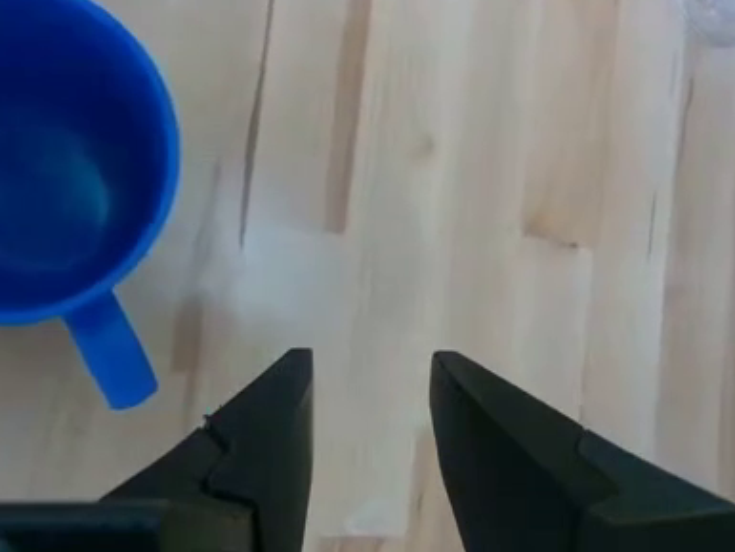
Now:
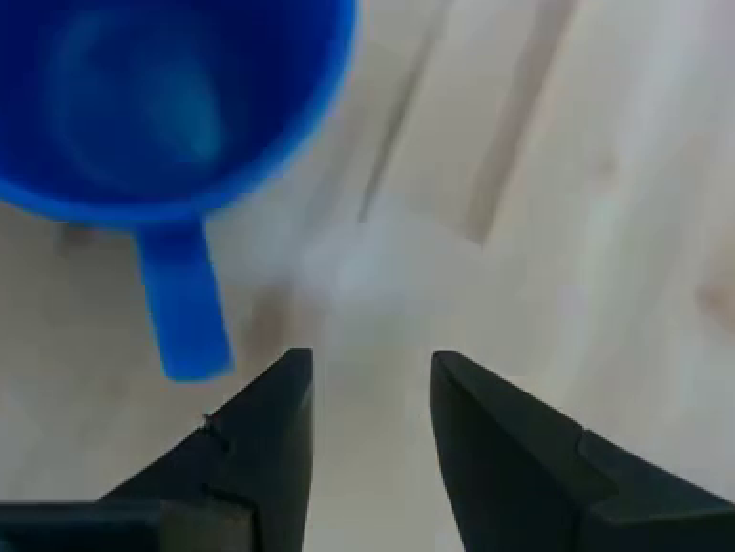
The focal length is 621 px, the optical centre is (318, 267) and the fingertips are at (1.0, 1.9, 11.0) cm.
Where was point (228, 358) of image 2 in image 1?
[155, 382]
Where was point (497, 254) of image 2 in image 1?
[359, 240]
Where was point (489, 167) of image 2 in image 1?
[334, 170]
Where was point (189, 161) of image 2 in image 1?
[90, 230]
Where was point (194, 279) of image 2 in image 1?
[115, 336]
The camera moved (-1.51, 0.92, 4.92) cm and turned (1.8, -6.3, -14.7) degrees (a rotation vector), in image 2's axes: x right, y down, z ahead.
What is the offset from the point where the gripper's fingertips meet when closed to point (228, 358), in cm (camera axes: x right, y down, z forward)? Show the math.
Match in image 1: (155, 382)
Lens distortion: small
With the camera's turn undone = (155, 382) rotated by (-1.8, 6.3, 14.7) degrees = (199, 363)
Parallax in x = 199 - 228 = -29 px
Pixels from centre = 199 - 318 = -119 px
Depth = (focal length * move right - pixels from centre * move ahead) / parallax = (621 * (-1.51) - (-119) * 4.92) / (-29) = (-937.71 - (-585.48)) / (-29) = -352.23 / (-29) = 12.1 cm
Right of the camera = (x - centre x) * depth / focal length = (228 - 318) * 12.1 / 621 = -1.8 cm
Down from the camera = (y - centre y) * depth / focal length = (358 - 267) * 12.1 / 621 = 1.8 cm
Offset = (right, down, depth) - fingertips = (-1.8, 1.8, 12.1) - (1.0, 1.9, 11.0) = (-2.8, -0.1, 1.1) cm
Would the fingertips close on that exact spot? maybe
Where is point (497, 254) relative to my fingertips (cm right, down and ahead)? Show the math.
Match in image 1: (359, 240)
Lens distortion: small
With the camera's turn undone = (359, 240) rotated by (-1.8, 6.3, 14.7) degrees = (431, 279)
Parallax in x = 431 - 497 = -66 px
Pixels from centre = 431 - 318 = 113 px
Depth = (focal length * move right - pixels from centre * move ahead) / parallax = (621 * (-1.51) - 113 * 4.92) / (-66) = (-937.71 - 555.96) / (-66) = -1493.67 / (-66) = 22.6 cm
Right of the camera = (x - centre x) * depth / focal length = (497 - 318) * 22.6 / 621 = 6.5 cm
Down from the camera = (y - centre y) * depth / focal length = (254 - 267) * 22.6 / 621 = -0.5 cm
Offset = (right, down, depth) - fingertips = (6.5, -0.5, 22.6) - (1.0, 1.9, 11.0) = (5.5, -2.4, 11.6) cm
Would the fingertips close on that exact spot? no
